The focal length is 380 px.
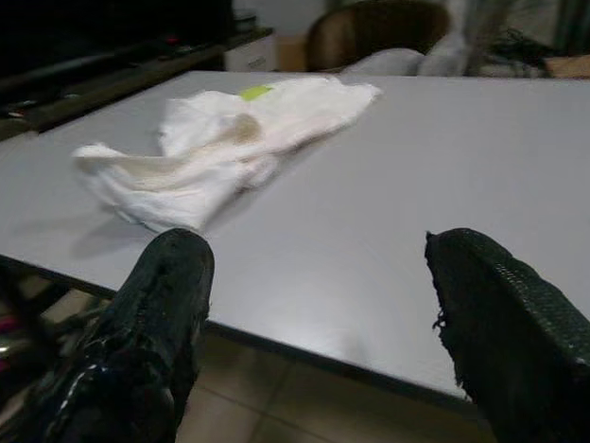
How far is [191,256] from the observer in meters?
0.087

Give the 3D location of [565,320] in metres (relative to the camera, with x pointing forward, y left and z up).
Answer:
(0.062, -0.044, -0.016)

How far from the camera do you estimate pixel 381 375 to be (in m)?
0.232

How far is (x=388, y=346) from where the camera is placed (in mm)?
247

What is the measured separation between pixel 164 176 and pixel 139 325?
1.127ft

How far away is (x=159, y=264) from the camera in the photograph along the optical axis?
0.077 m

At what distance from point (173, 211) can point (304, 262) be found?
13.8 cm

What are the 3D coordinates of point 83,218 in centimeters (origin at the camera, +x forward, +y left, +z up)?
(42.4, 23.4, 0.4)

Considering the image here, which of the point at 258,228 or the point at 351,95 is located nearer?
the point at 258,228

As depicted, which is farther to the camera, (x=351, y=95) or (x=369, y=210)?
(x=351, y=95)

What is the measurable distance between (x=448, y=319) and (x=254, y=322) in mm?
201

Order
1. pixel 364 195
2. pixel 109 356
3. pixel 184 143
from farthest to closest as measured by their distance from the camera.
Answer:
pixel 184 143
pixel 364 195
pixel 109 356

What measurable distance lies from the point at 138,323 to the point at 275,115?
1.827ft

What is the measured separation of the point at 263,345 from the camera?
0.872ft

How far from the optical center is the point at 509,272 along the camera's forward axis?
0.073 meters

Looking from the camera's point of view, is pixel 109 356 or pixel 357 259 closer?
pixel 109 356

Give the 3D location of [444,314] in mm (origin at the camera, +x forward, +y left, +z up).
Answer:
(93, -36, -23)

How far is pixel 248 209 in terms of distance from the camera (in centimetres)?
40.5

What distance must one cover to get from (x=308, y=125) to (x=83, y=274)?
1.114ft

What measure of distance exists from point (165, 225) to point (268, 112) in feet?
1.064

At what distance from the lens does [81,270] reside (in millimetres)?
348

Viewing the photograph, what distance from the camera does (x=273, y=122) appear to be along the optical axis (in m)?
0.525

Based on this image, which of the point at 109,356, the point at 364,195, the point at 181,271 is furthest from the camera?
the point at 364,195
